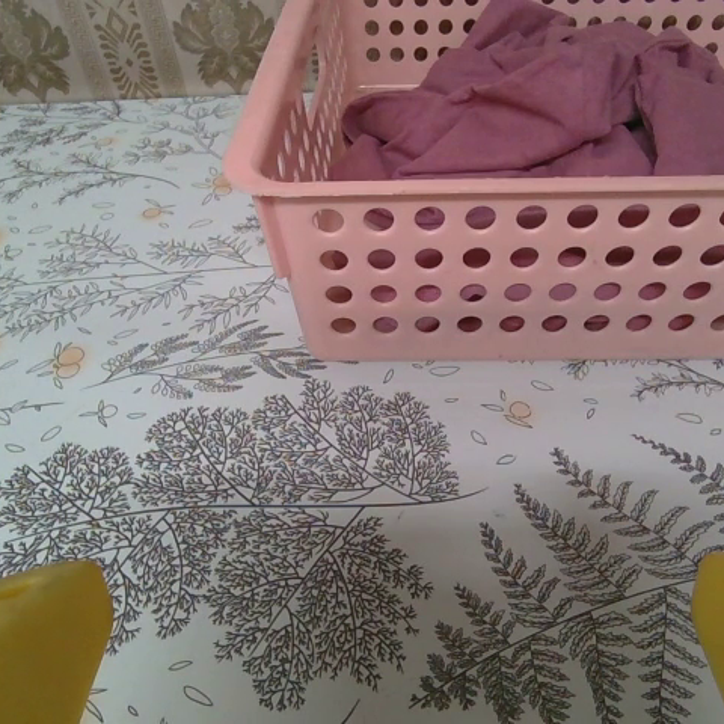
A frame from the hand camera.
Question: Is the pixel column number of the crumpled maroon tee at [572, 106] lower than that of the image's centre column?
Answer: No.

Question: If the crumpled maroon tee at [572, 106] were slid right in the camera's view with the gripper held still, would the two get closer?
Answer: No.

